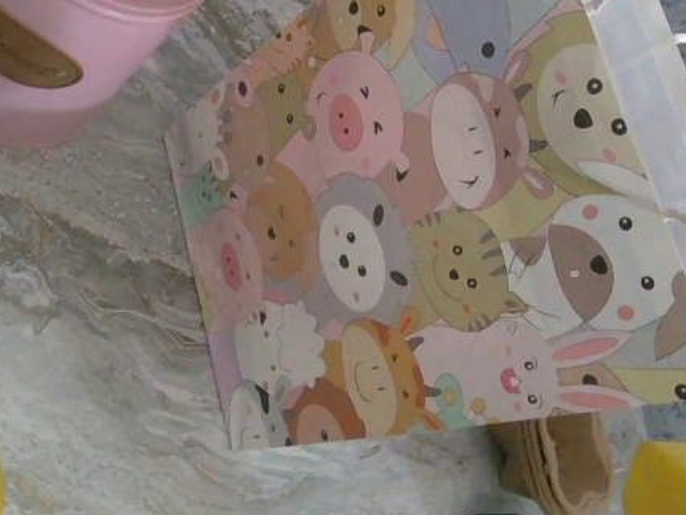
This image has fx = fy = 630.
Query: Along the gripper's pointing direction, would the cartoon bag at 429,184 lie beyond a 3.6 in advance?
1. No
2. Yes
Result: 2. Yes
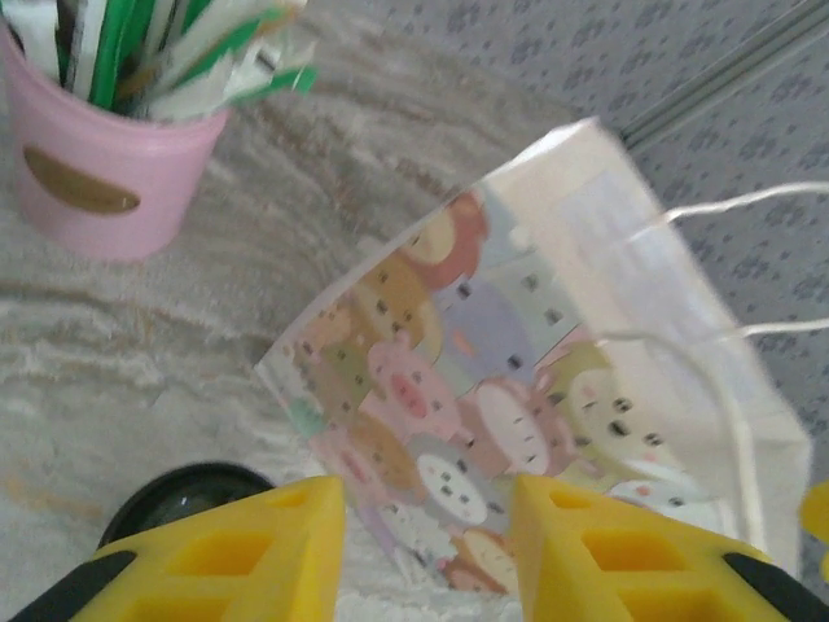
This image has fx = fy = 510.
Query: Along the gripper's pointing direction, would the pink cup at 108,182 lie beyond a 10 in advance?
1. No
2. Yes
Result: 1. No
